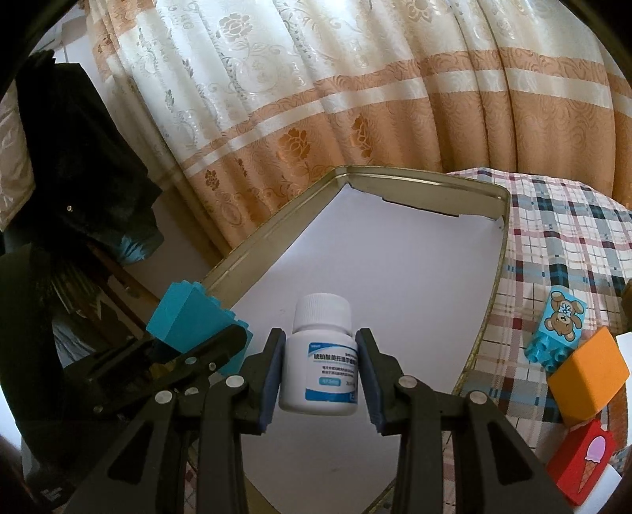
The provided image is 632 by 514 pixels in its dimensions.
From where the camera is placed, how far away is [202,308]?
0.131 meters

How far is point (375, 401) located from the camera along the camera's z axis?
7.7 cm

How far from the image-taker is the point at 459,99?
0.813 feet

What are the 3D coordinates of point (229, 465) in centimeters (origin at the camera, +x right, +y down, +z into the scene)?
(-2.3, 4.9, 4.4)

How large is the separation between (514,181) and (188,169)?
919mm

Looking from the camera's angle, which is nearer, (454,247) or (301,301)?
(301,301)

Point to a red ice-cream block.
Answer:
[584,462]

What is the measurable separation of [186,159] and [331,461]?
913 millimetres

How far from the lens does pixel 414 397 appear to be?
68 mm

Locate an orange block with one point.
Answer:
[589,376]

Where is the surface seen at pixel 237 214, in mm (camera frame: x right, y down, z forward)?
(-291, -207, 824)

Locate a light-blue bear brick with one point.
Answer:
(558, 327)

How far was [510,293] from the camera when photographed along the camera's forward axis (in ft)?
0.476

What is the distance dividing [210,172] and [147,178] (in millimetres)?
225

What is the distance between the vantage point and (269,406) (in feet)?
0.257

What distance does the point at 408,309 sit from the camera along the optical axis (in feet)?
0.537

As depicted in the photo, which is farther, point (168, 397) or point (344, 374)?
point (344, 374)

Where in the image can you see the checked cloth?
(552, 245)

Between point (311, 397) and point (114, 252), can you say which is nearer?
point (311, 397)

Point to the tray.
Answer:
(414, 185)

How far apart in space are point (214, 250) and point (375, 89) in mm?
1018

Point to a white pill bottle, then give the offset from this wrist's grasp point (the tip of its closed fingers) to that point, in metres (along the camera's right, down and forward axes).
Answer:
[320, 364], offset (0.000, 0.001, -0.035)

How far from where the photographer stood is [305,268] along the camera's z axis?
228 mm
